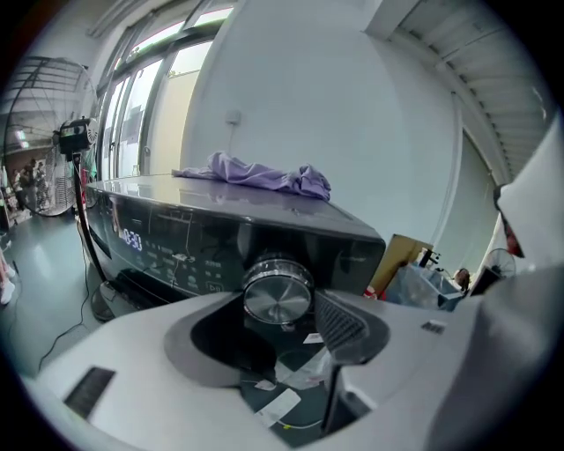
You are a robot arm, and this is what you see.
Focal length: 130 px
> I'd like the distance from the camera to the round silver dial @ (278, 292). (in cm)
roughly 11.1 centimetres
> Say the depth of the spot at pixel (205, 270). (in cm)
roughly 11.4 centimetres
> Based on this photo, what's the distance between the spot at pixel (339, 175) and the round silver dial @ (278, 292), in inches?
roughly 33.3 inches
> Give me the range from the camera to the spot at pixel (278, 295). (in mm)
roughly 112 millimetres
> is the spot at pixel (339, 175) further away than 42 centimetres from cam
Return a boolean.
true
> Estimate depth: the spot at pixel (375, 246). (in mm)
roughly 111 millimetres
